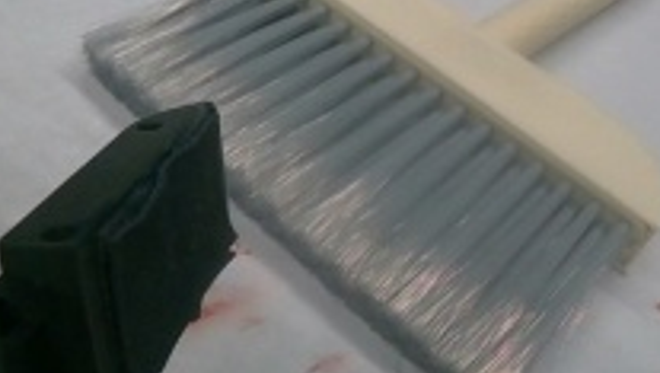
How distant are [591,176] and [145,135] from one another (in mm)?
137

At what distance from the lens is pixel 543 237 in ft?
0.60

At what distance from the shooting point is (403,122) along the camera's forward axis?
20.1cm

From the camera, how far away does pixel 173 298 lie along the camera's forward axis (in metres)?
0.09

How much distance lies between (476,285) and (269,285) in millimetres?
51

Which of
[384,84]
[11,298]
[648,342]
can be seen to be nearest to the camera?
[11,298]

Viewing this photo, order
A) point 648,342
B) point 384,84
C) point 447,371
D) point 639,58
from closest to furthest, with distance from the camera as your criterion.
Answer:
1. point 447,371
2. point 648,342
3. point 384,84
4. point 639,58

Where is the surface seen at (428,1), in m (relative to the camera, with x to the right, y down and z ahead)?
(0.034, -0.063, 0.228)

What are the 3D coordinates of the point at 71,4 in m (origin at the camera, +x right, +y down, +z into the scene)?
(-0.081, -0.058, 0.229)

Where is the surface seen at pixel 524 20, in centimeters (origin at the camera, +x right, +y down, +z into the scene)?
(7.1, -6.0, 24.2)

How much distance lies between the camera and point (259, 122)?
0.19m

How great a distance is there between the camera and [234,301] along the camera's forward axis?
0.562 feet

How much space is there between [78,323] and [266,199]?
0.11m

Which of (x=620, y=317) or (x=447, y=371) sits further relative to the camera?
(x=620, y=317)

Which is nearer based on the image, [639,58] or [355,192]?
[355,192]

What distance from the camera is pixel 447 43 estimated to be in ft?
0.70

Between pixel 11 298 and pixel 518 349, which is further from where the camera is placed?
pixel 518 349

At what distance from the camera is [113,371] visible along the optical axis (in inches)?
2.92

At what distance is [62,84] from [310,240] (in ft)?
0.29

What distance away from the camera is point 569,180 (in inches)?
7.57

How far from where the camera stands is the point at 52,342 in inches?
2.81

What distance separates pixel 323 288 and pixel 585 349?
0.231 feet
